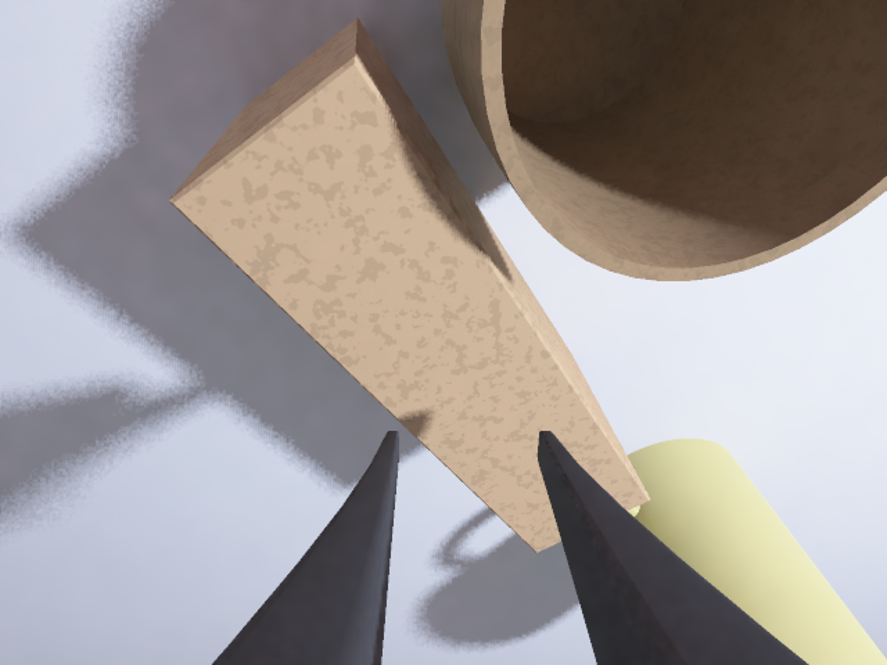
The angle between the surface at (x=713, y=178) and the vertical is 2 deg.
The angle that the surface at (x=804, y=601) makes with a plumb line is 0 deg.
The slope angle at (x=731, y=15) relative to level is 83 deg.
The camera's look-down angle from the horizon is 54 deg.
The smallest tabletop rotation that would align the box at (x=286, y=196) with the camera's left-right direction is 58 deg.
